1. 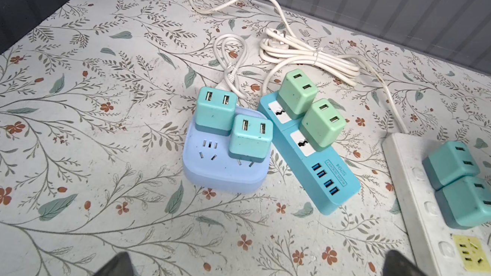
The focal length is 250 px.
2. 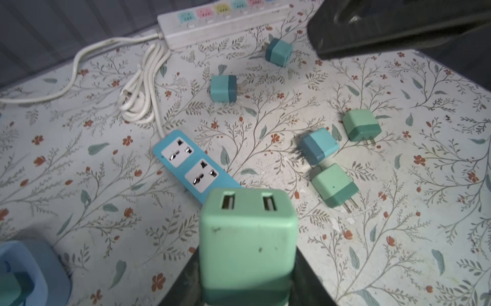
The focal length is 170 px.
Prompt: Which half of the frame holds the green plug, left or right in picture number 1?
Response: Right

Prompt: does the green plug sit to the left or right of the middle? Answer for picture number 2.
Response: Right

